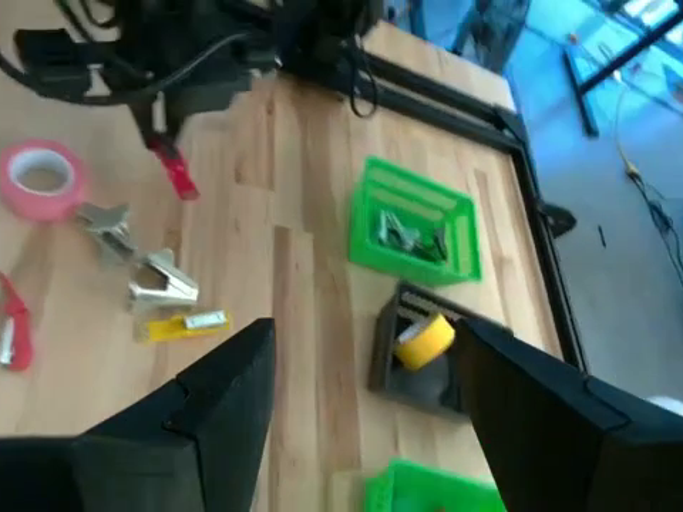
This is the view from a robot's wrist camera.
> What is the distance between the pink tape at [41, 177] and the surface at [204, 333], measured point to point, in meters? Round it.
0.19 m
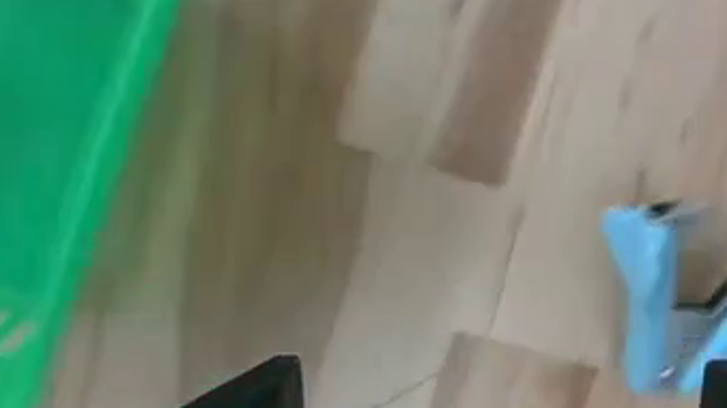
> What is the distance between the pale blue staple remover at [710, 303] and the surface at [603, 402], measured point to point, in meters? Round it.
0.04 m
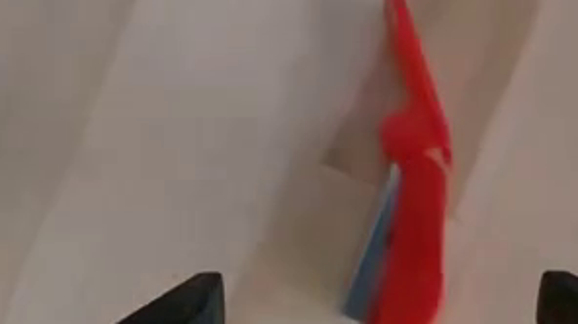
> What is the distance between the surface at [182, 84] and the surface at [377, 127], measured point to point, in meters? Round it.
0.04 m
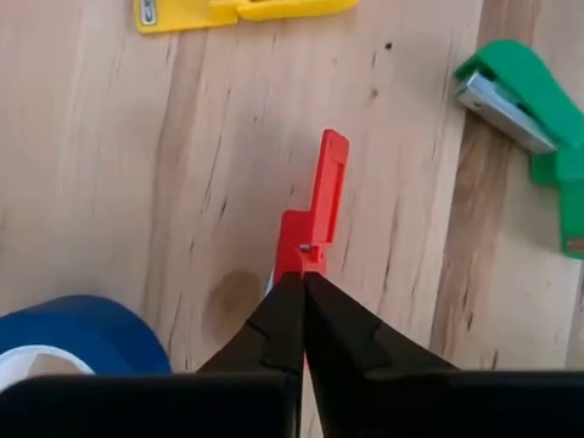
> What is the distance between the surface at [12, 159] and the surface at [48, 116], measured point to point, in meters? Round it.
0.02 m
